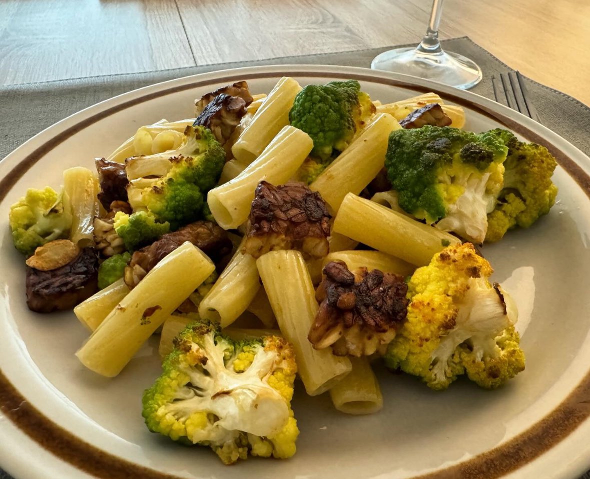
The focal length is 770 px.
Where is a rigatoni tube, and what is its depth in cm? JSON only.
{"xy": [300, 318], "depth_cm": 26.2}
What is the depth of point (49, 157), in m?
0.323
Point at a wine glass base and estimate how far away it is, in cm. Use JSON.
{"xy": [431, 66], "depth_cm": 44.0}
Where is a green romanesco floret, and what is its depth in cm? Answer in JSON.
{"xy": [225, 394], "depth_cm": 24.3}
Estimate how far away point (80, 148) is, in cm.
33.3
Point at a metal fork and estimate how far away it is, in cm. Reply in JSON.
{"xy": [513, 93], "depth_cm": 40.3}
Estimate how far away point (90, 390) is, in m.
0.262
